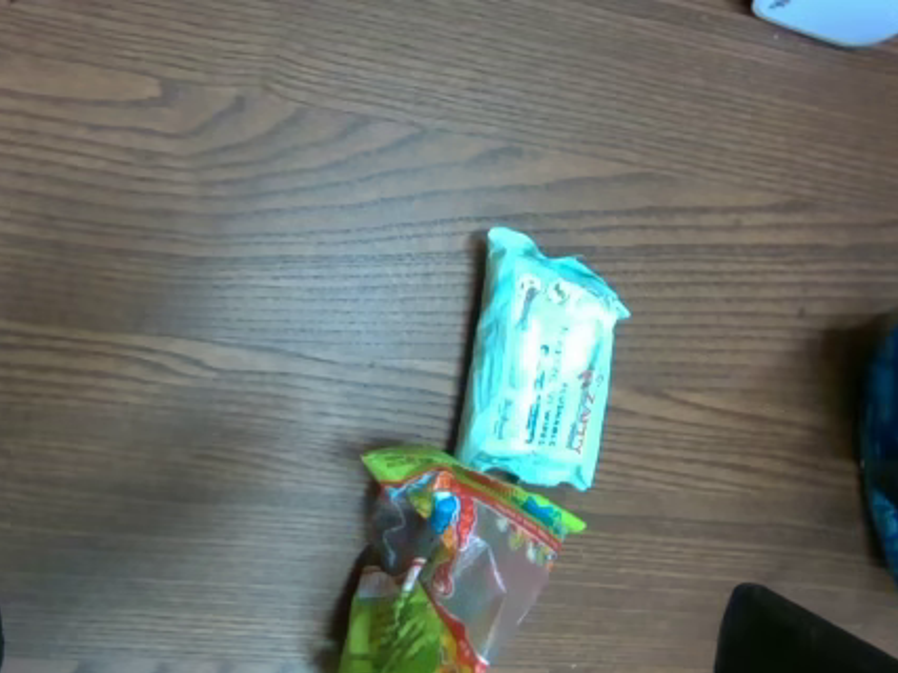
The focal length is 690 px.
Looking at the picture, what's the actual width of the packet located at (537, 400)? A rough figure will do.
0.07 metres
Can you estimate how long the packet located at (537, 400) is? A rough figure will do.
0.11 metres
